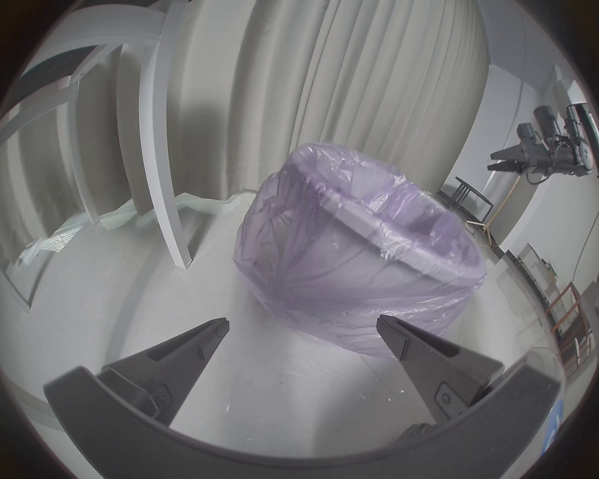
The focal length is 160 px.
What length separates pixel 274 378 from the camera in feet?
0.627

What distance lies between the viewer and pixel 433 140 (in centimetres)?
89.7

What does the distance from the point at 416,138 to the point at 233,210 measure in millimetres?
1120

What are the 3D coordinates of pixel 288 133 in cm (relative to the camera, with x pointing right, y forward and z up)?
(-2.9, 39.5, 29.5)

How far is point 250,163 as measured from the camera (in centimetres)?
46.4

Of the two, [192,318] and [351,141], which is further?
[351,141]

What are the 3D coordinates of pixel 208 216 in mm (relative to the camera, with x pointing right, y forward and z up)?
(-255, 419, 69)

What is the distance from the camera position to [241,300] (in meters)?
0.272

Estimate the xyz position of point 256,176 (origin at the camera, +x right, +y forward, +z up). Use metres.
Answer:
(-0.136, 0.491, 0.205)

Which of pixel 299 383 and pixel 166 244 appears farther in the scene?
pixel 166 244

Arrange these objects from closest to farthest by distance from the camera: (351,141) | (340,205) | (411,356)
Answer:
(411,356)
(340,205)
(351,141)

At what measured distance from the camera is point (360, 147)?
634 millimetres

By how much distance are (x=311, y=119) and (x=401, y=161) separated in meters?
0.771

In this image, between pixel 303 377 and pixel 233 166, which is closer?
pixel 303 377

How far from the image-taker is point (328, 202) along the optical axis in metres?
0.097

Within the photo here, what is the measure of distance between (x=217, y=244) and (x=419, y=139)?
125.2 centimetres

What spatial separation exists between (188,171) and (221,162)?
111 millimetres

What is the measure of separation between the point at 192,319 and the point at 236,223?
0.271 meters

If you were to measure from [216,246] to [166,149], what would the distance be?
234 millimetres

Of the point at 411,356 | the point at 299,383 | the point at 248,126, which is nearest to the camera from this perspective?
the point at 411,356

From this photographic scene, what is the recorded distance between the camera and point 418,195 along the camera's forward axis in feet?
0.710

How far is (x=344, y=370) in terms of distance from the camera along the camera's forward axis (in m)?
0.219

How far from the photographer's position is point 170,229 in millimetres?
216
